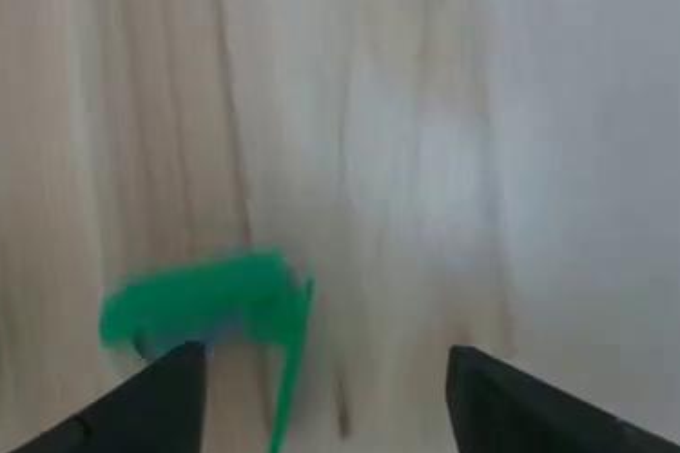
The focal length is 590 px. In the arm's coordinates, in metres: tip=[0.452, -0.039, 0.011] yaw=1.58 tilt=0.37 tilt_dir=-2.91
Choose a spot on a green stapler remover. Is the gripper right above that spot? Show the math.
Green stapler remover: at (218, 308)
Spot straight below the gripper: (333, 353)
Gap right in the picture: about -0.023 m
Gap up in the picture: about 0.010 m
Picture right, in the arm's axes = (cos(yaw), sin(yaw)) = (cos(1.58), sin(1.58)) = (-0.009, 1.000)
Picture up, in the arm's axes = (-sin(yaw), cos(yaw)) = (-1.000, -0.009)
Move = gap right * picture right + gap up * picture up = -0.023 * (-0.009, 1.000) + 0.010 * (-1.000, -0.009) = (-0.010, -0.023) m
Goal = tip + move = (0.452, -0.039) + (-0.010, -0.023) = (0.442, -0.062) m
Length of the move = sqrt((-0.010)^2 + (-0.023)^2) = 0.025 m
Lined up (within 0.02 m)? 0.025 >= 0.02, so no
